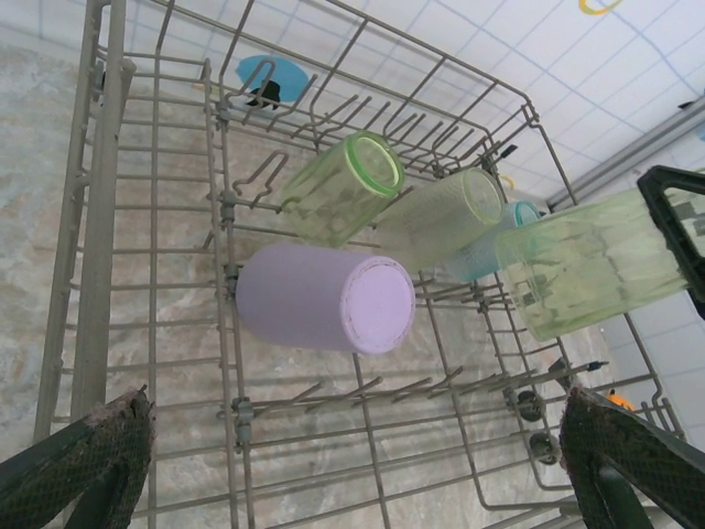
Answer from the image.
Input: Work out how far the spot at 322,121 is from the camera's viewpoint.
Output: Its depth is about 54.4 centimeters.
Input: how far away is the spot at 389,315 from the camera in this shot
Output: Close to 26.8 centimeters.
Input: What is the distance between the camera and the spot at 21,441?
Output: Approximately 26.6 centimeters.
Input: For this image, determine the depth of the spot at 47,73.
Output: I'd say 39.3 centimeters.
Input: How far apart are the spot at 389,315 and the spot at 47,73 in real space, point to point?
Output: I'd say 38.8 centimeters.
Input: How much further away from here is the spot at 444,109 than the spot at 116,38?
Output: I'd say 47.0 centimeters.
